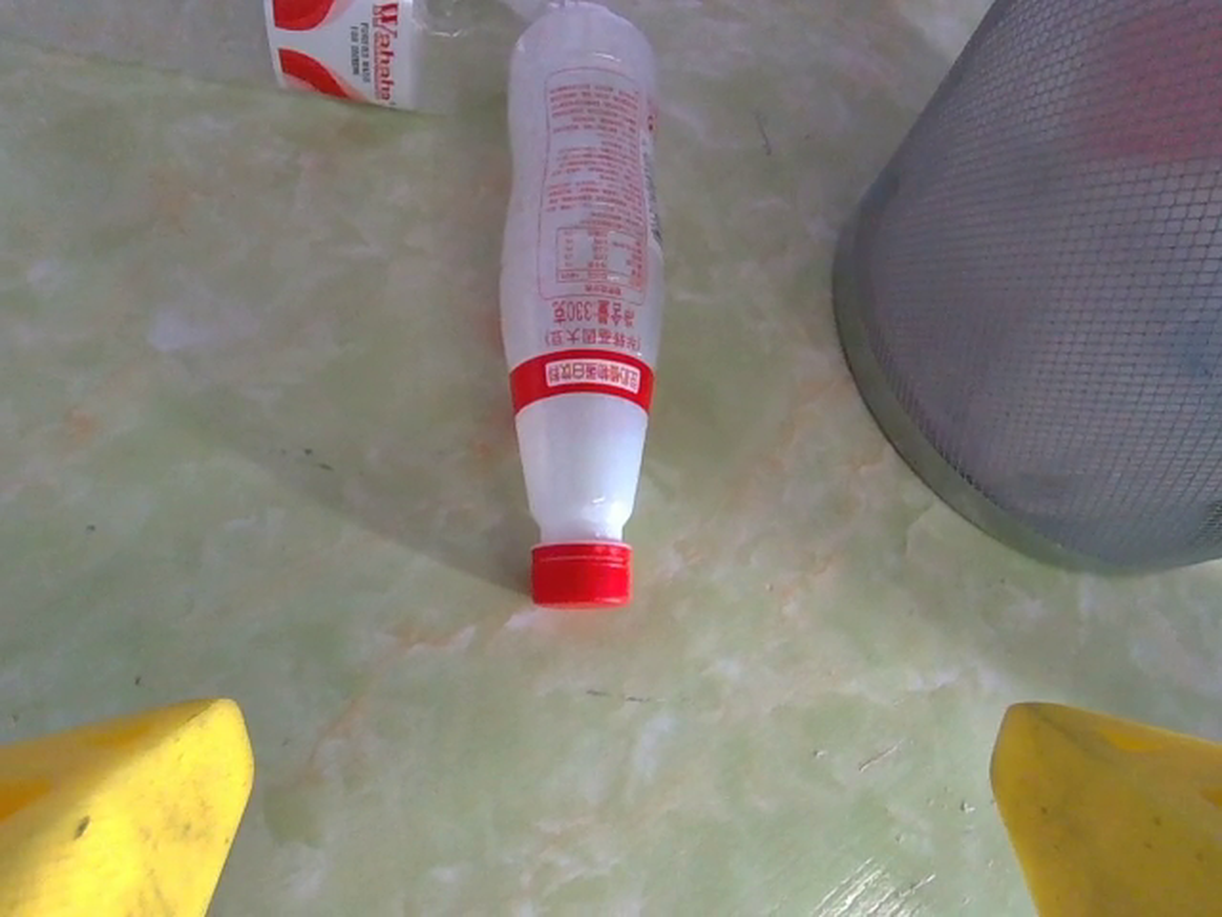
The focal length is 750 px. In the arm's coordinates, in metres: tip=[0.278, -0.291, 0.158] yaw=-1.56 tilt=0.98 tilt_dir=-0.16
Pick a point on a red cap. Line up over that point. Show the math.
Red cap: at (579, 574)
Spot straight below the gripper: (502, 761)
Gap right in the picture ≈ 0.017 m
Gap up in the picture ≈ 0.051 m
Picture right, in the arm's axes = (cos(yaw), sin(yaw)) = (cos(-1.56), sin(-1.56)) = (0.011, -1.000)
Picture up, in the arm's axes = (-sin(yaw), cos(yaw)) = (1.000, 0.011)
Move = gap right · picture right + gap up · picture up = 0.017 · (0.011, -1.000) + 0.051 · (1.000, 0.011) = (0.051, -0.016) m
Goal = tip + move = (0.278, -0.291) + (0.051, -0.016) = (0.329, -0.307) m
Distance to move = √(0.051² + (-0.016)²) = 0.053 m
Already lined up (within 0.02 m)? 0.053 ≥ 0.02, so no
